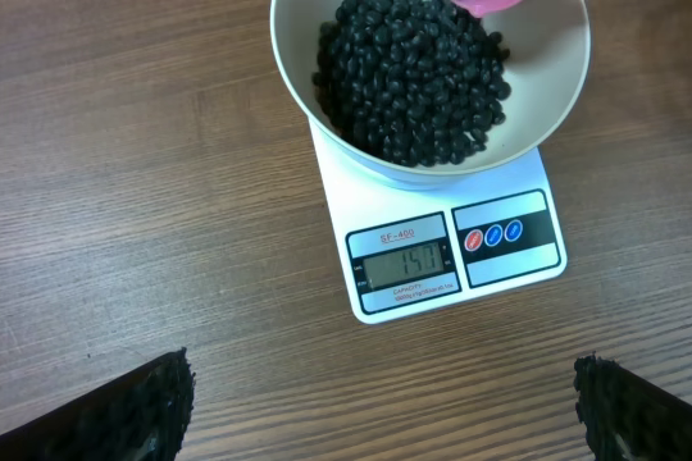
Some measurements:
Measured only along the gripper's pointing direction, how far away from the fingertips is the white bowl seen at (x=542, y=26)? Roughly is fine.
21 centimetres

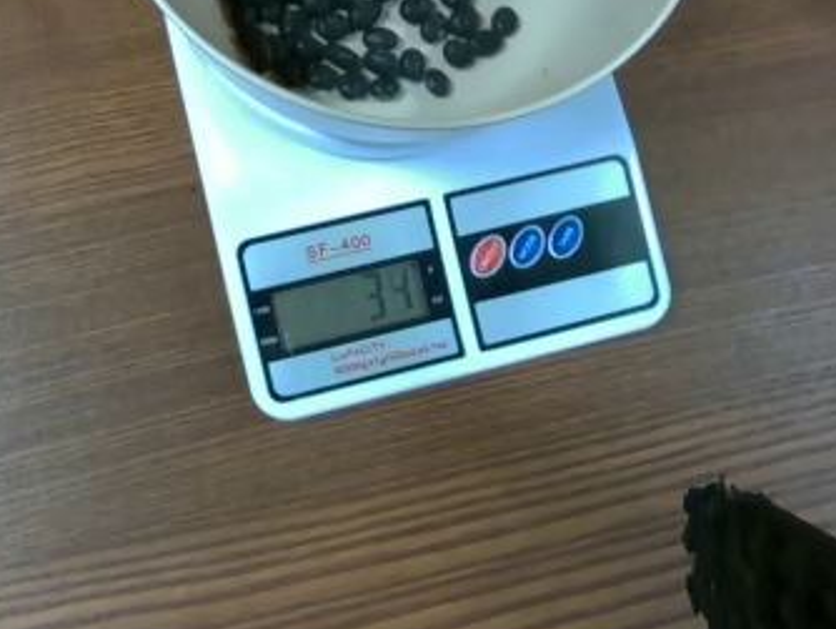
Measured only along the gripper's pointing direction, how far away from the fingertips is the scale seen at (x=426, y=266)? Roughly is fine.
18 centimetres

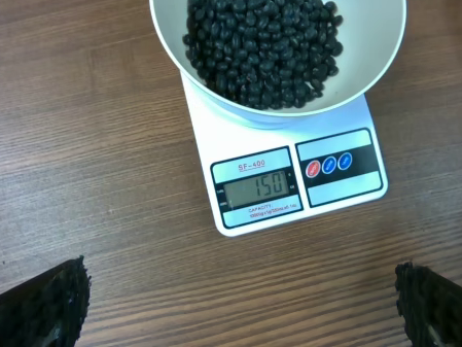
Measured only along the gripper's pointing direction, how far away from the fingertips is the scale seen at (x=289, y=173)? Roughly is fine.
18 centimetres

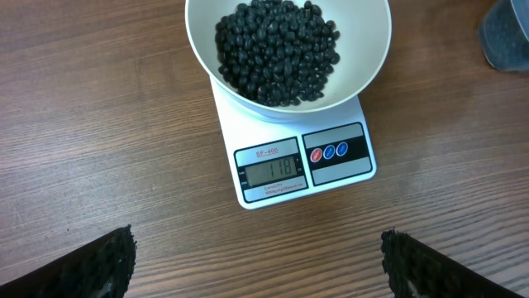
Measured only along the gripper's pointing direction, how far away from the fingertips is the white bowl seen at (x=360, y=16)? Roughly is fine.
21 centimetres

